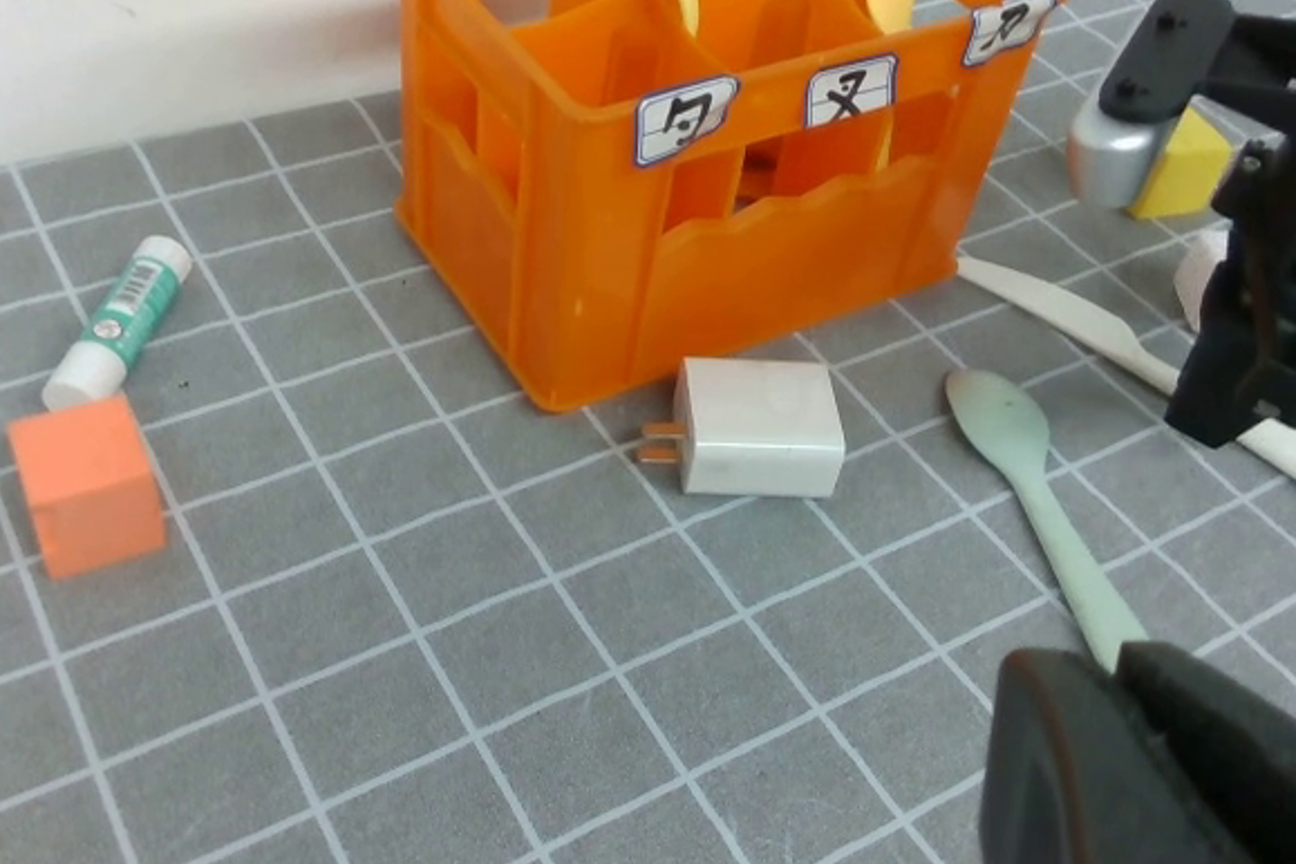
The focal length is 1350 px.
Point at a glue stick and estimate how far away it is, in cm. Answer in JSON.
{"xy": [117, 321], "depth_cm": 48.6}
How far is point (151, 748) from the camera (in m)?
0.392
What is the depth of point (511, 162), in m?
0.469
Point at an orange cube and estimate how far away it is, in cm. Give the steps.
Position in the image: (83, 489)
Opposite edges: (68, 408), (111, 563)
Apparent size = √((111 − 68)² + (563 − 408)²) = 161 px
Actual size ≈ 5.1 cm
Depth = focal length × actual size ÷ apparent size = 1350 × 5.1 ÷ 161 = 42.8 cm
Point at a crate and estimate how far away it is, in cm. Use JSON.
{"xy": [703, 144], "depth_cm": 44.3}
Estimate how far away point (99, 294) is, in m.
0.523
